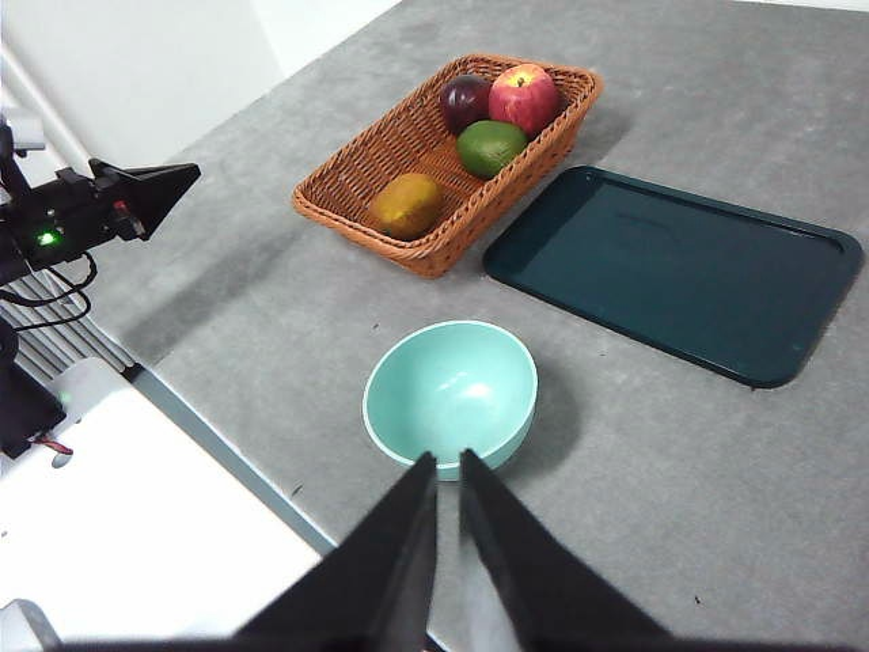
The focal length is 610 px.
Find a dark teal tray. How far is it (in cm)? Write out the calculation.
Location: (672, 268)
Edge pixels: (531, 202), (829, 323)
Span in the image = sqrt((829 - 531)^2 + (323 - 202)^2) = 322 px
Real span ≈ 27.0 cm
Distance = focal length * real span / span in the image = 610 * 27.0 / 322 = 51.1 cm
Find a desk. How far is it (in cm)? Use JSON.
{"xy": [705, 463], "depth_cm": 39.3}
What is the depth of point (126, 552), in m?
0.45
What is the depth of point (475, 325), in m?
0.43
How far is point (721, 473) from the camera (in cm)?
38.7
